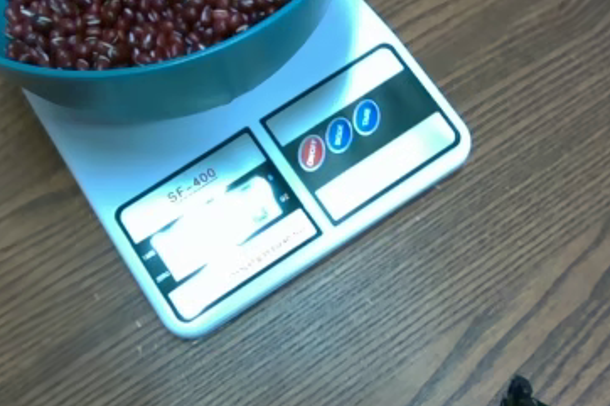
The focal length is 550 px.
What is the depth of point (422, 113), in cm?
23.4
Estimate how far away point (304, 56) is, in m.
0.24
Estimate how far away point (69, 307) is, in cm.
23.9
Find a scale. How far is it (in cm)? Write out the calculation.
Pixel: (231, 191)
Opposite edges: (102, 223), (395, 37)
Apparent size = sqrt((395 - 102)**2 + (223 - 37)**2) = 347 px
Real size ~ 15.1 cm
Depth = focal length * real size / apparent size = 550 * 15.1 / 347 = 23.9 cm
